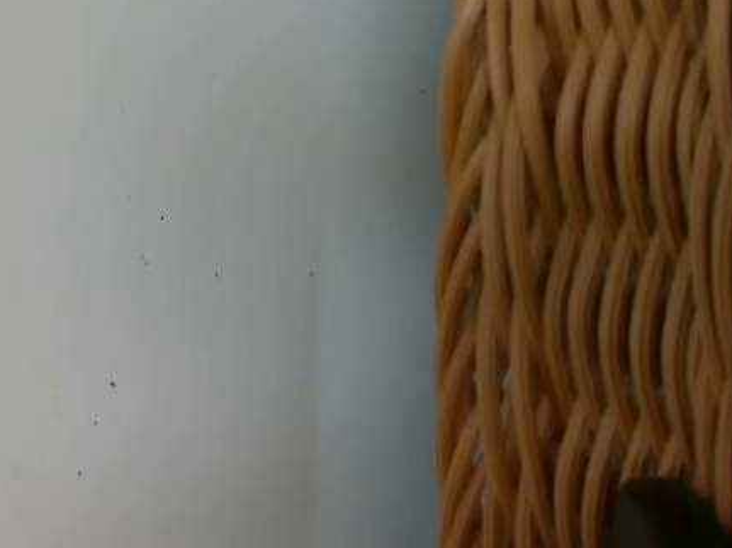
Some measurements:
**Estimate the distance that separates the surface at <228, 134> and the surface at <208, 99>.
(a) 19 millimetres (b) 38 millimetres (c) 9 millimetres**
c

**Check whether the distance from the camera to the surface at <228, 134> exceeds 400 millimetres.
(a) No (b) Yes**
a

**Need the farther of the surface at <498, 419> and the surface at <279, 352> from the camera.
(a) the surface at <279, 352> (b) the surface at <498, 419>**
a

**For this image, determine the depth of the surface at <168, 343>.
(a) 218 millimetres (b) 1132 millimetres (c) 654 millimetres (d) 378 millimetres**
a

